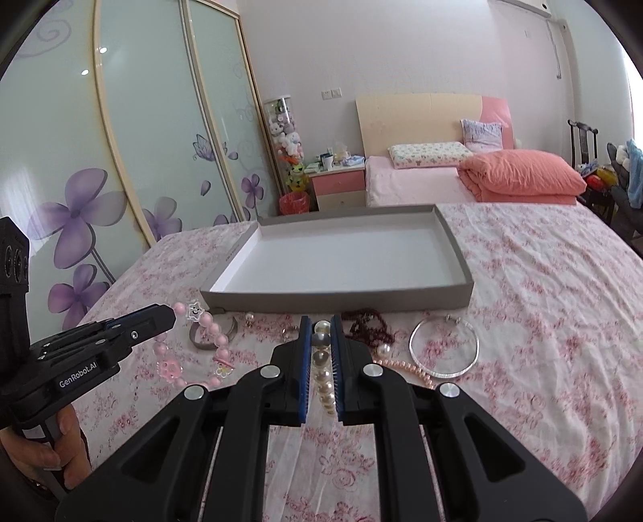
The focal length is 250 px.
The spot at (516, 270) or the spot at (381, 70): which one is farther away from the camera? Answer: The spot at (381, 70).
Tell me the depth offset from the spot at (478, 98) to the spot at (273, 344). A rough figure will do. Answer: About -1272mm.
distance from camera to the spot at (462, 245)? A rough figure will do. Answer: About 322mm.
